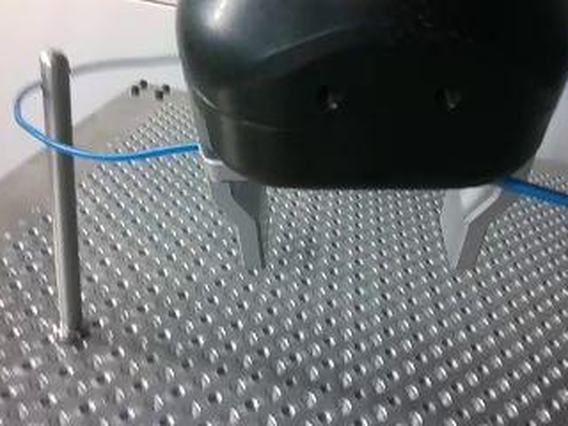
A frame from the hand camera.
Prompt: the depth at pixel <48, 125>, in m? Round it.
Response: It's 0.26 meters away.

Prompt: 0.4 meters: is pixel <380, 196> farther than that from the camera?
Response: yes

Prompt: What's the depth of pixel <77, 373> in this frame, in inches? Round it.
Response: It's roughly 12 inches from the lens.

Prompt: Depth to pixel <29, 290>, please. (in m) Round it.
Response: Its depth is about 0.35 meters.

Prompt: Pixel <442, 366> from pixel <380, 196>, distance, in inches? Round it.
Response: Looks like 9 inches.

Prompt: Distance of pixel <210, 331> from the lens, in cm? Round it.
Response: The depth is 34 centimeters.

